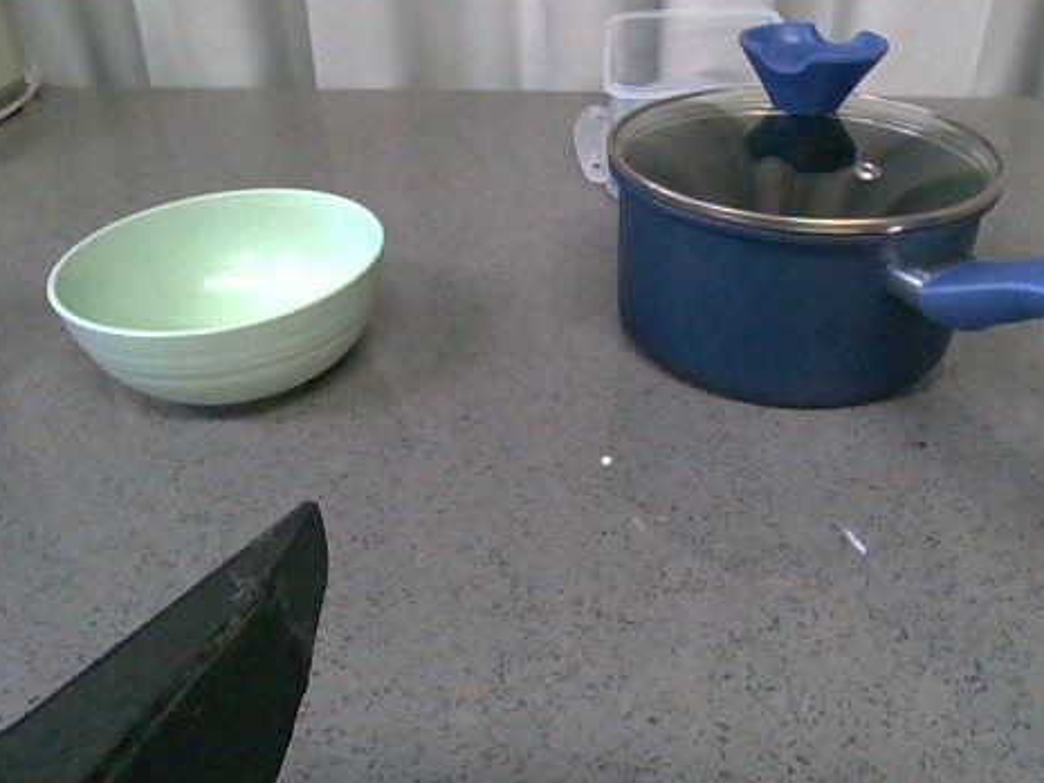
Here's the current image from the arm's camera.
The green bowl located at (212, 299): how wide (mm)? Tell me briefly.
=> About 125 mm, judging by the image.
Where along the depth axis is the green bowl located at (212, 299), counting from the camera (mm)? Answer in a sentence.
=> The depth is 432 mm.
